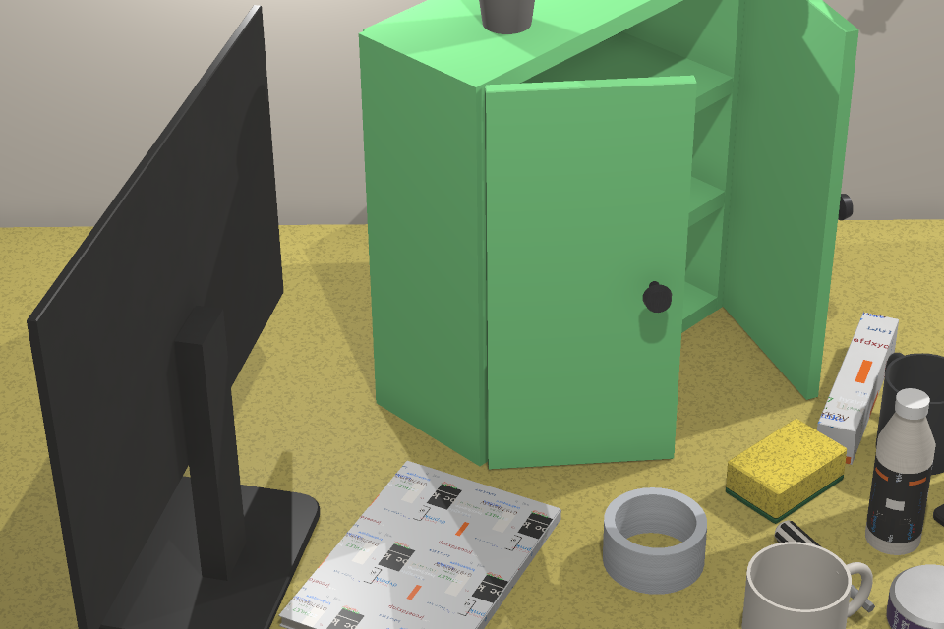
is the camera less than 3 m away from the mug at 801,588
Yes.
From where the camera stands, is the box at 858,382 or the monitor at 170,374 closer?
monitor
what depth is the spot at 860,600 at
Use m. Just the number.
1.79
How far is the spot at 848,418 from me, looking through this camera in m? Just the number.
1.99
